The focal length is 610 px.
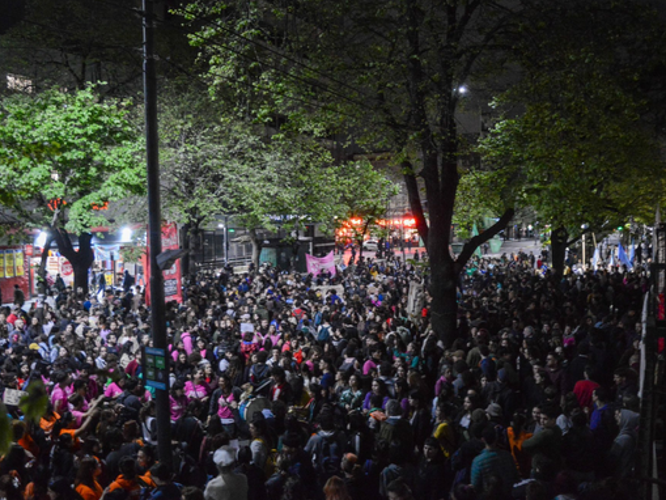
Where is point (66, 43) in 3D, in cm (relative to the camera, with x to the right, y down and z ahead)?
(-1070, -826, 2454)

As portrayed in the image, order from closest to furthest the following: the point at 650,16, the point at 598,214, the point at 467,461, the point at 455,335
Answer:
the point at 467,461
the point at 650,16
the point at 455,335
the point at 598,214

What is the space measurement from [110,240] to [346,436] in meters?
26.7

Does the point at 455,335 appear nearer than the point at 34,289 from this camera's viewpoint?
Yes

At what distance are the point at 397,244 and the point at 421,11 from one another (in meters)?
64.1

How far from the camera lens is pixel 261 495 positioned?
619 cm

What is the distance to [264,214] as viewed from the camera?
103ft

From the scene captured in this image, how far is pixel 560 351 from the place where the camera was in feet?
33.1

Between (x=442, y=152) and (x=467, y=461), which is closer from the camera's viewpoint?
(x=467, y=461)

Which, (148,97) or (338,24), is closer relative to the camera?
(148,97)

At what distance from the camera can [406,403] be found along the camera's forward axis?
800cm

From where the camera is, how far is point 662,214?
1277 inches

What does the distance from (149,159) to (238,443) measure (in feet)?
12.2

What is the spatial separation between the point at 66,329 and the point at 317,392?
27.3 ft

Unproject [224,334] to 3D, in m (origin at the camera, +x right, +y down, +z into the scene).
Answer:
(-2.61, 2.03, 14.76)

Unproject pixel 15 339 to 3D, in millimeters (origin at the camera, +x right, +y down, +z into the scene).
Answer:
(-7157, 2017, 13826)

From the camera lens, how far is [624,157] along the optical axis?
1445cm

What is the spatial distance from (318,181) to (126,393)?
2550 centimetres

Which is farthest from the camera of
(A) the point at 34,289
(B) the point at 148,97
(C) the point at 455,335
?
(A) the point at 34,289

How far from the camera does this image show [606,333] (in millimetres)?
11942

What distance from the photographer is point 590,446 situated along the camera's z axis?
621 centimetres

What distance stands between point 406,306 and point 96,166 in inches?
455

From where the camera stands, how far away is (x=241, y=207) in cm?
3424
